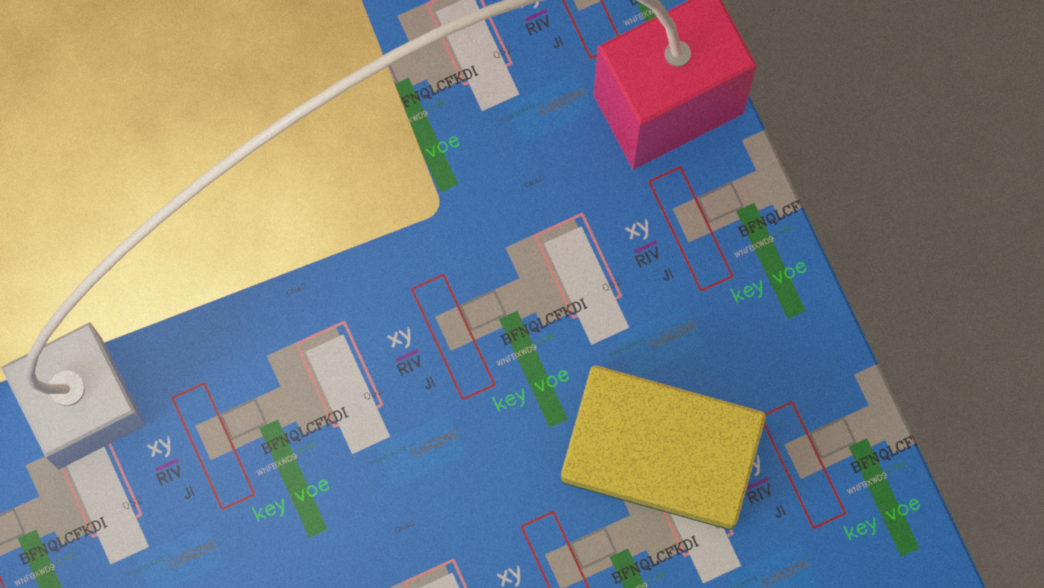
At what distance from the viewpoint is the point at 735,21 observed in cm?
328.8

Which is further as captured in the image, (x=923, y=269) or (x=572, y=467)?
(x=923, y=269)

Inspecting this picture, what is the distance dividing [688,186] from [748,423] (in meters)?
0.161

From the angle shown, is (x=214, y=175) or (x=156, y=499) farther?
(x=156, y=499)

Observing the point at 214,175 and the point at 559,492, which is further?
the point at 559,492

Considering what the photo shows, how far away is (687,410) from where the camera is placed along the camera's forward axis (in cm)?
229.3

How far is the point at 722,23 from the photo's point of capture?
2222mm

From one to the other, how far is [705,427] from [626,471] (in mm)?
56

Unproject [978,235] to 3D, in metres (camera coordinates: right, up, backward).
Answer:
(0.397, 0.051, -3.257)

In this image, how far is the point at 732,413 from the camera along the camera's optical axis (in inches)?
90.27

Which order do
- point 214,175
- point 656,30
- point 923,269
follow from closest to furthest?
point 214,175, point 656,30, point 923,269

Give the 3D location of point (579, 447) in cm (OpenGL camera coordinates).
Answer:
(3.5, -9.4, -229.0)

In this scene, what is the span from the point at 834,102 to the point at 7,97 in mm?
1096

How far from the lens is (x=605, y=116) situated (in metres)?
2.349

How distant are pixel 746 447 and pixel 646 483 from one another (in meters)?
0.065

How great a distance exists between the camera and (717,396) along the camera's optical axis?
2328mm

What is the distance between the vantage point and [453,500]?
2318mm

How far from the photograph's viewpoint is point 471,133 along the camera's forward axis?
2.355 metres

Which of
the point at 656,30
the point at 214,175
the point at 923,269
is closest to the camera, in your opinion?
the point at 214,175

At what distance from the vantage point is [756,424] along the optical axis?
7.519ft

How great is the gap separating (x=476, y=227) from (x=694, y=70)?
0.204m

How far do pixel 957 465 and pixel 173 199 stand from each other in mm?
1364

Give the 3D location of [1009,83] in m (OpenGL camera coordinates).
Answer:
(0.427, 0.184, -3.279)
